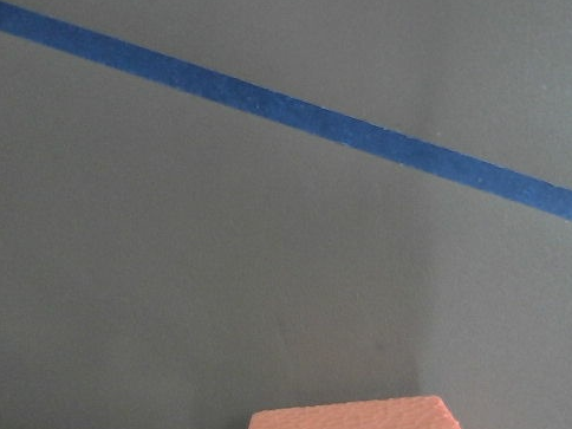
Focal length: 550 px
range to the point at column 482, row 246 (centimeters): 18.5
the point at column 174, row 397 → the point at column 546, row 349 length (centimeters): 12.8
viewer distance to the point at column 546, row 349 (centimeters): 18.3
the point at column 174, row 397 depth (from camera) (centimeters): 18.8
